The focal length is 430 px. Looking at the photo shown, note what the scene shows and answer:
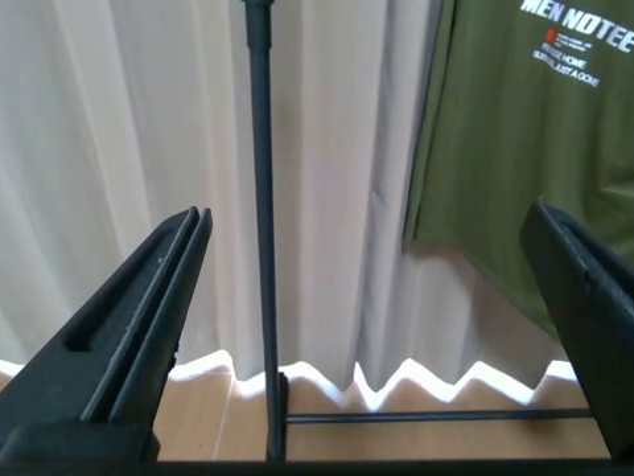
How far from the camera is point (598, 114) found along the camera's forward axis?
46.6 centimetres

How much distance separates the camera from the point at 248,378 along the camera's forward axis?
3.325 feet

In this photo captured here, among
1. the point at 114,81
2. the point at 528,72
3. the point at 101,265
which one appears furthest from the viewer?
the point at 101,265

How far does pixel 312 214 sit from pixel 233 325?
1.043ft

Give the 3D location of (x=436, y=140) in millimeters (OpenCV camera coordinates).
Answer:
(185, -150, 664)

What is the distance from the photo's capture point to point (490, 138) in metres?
0.604

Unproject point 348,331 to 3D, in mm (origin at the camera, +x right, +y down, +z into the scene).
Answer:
(65, 194, 899)

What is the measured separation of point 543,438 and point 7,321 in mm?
1190

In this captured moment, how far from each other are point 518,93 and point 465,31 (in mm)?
117

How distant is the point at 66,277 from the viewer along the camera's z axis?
894 millimetres

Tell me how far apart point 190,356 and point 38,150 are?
1.775ft

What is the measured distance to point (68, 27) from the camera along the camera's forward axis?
0.633 meters

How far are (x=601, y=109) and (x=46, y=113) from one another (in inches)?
31.25

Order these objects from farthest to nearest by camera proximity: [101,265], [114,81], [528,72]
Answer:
[101,265] > [114,81] > [528,72]

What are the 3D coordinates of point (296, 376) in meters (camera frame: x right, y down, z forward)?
(-0.049, 0.330, 1.035)

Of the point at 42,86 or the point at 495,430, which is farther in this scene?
the point at 495,430

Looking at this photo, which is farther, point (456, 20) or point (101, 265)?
point (101, 265)

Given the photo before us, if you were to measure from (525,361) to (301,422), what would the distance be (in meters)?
0.511

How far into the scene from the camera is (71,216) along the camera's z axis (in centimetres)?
82.8

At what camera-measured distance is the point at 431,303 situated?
35.55 inches

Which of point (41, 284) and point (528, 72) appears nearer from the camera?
point (528, 72)

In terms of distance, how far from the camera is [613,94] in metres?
0.447

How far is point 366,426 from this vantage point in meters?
0.929
